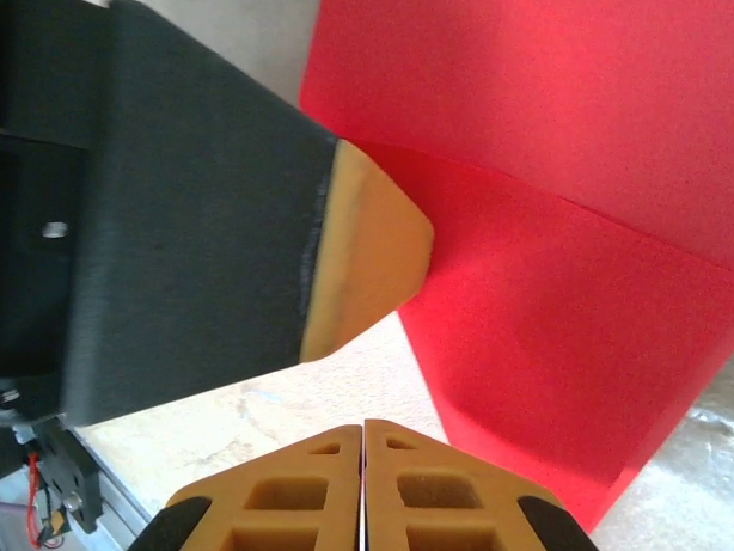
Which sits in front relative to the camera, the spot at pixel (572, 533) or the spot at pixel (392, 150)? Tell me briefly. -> the spot at pixel (572, 533)
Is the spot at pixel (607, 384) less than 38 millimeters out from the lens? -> No
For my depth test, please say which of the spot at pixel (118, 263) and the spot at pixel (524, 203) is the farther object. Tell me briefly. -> The spot at pixel (524, 203) lies farther out.
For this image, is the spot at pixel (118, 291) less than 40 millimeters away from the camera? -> No
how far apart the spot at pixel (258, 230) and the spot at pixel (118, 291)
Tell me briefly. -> ~20 millimeters
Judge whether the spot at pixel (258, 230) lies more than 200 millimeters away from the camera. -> No
